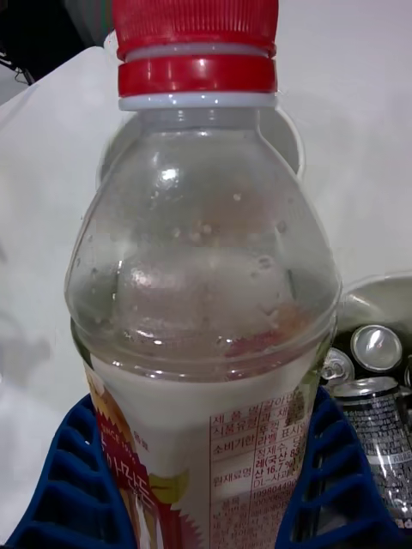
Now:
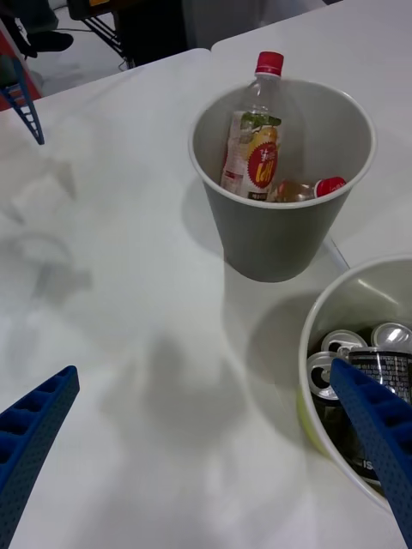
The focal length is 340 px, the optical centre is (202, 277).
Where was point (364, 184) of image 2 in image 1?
[302, 154]
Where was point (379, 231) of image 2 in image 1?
[329, 202]
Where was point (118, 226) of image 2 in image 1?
[60, 268]
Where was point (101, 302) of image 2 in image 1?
[66, 358]
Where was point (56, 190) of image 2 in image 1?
out of view
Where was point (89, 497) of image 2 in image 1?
out of view
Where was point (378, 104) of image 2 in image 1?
[294, 60]
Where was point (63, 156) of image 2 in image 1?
out of view
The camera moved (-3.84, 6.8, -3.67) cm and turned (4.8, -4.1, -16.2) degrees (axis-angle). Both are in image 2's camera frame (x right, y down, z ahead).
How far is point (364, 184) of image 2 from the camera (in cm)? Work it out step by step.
Same point in image 1: (302, 154)
Lens distortion: small
Corrected for the turn = (302, 154) rotated by (-4.8, 4.1, 16.2) degrees = (353, 218)
Disparity in y = 218 − 184 = 34 px
Pixels from centre = 218 − 277 = -59 px
Depth = (focal length × move down − pixels from centre × move ahead) ÷ disparity = (340 × 6.8 − (-59) × (-3.67)) ÷ 34 = (2312 − 216.53) ÷ 34 = 2095.47 ÷ 34 = 61.6 cm
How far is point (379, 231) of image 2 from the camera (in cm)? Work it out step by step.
Same point in image 1: (329, 202)
Lens distortion: small
Corrected for the turn = (329, 202) rotated by (-4.8, 4.1, 16.2) degrees = (368, 272)
Disparity in y = 272 − 231 = 41 px
Pixels from centre = 272 − 277 = -5 px
Depth = (focal length × move down − pixels from centre × move ahead) ÷ disparity = (340 × 6.8 − (-5) × (-3.67)) ÷ 41 = (2312 − 18.35) ÷ 41 = 2293.65 ÷ 41 = 55.9 cm
